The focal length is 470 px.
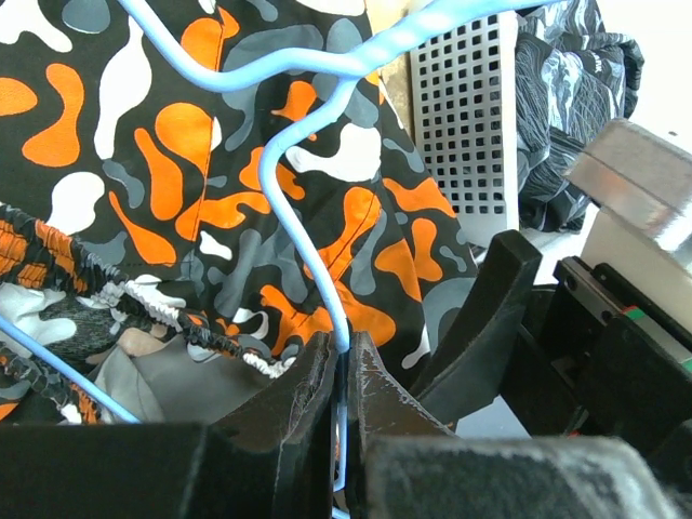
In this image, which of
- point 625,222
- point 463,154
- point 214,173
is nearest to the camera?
point 625,222

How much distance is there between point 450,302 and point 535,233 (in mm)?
179

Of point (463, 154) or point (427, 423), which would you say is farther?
point (463, 154)

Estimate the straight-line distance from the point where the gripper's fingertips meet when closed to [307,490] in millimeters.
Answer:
85

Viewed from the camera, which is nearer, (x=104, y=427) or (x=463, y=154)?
(x=104, y=427)

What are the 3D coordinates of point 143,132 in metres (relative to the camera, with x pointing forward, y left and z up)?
(0.212, 0.090, 0.057)

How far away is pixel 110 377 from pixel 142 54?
0.458 feet

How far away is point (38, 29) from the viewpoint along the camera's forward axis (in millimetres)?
179

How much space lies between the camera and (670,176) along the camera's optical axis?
0.379 ft

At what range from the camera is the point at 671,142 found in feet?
0.39

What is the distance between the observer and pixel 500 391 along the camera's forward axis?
0.23 meters

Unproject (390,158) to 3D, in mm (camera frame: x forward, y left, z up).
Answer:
(269, -26, 58)

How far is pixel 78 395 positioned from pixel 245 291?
0.334 feet

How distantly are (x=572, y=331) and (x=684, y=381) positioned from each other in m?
0.06

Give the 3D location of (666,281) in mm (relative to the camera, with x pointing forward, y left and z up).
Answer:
(139, -100, -7)

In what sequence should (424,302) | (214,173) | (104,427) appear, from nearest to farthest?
(104,427), (214,173), (424,302)

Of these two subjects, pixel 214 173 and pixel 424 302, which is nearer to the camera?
pixel 214 173

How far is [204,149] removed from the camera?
0.23m

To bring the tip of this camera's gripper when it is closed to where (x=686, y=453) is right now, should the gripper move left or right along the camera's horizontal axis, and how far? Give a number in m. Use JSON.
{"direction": "right", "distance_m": 0.094}

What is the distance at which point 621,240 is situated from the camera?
15.3 centimetres

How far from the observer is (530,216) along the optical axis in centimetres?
37.7

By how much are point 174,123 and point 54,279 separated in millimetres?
87

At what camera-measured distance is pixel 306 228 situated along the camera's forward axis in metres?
0.26

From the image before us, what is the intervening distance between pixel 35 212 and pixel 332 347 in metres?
0.14

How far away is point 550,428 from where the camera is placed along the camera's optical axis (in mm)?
195

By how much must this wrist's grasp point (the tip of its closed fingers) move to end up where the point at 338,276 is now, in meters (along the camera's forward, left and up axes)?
(0.118, 0.003, 0.017)

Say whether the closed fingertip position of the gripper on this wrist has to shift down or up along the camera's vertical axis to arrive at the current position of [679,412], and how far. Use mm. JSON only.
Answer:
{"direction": "down", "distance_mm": 20}
